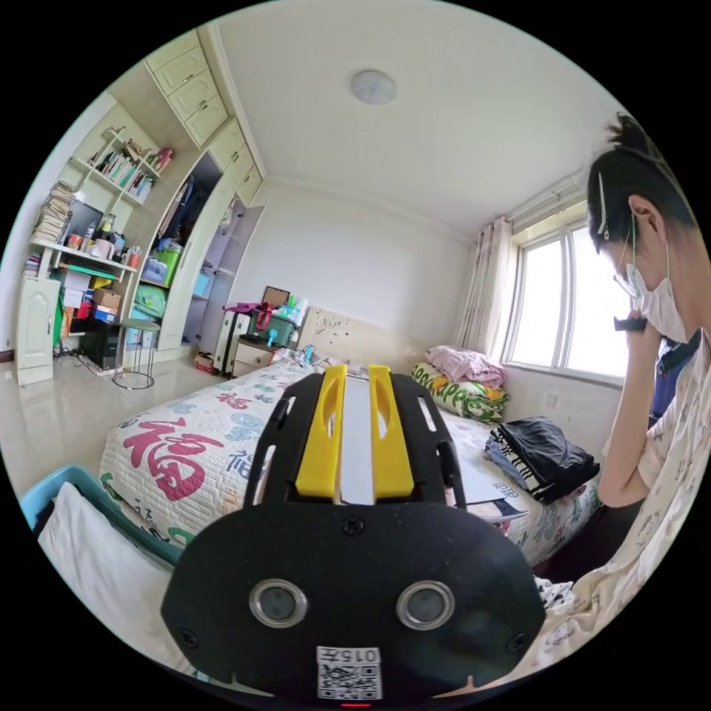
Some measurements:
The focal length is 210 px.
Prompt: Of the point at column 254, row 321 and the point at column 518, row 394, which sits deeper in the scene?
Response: The point at column 254, row 321, I'd say.

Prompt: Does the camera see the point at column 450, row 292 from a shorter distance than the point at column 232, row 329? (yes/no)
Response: no

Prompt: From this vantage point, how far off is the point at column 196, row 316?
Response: It's roughly 3.2 m from the lens.

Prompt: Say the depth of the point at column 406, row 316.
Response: I'd estimate 3.7 m.

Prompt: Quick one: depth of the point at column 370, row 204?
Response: The point at column 370, row 204 sits about 3.5 m away.

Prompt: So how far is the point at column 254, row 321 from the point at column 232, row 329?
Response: Just about 0.4 m.

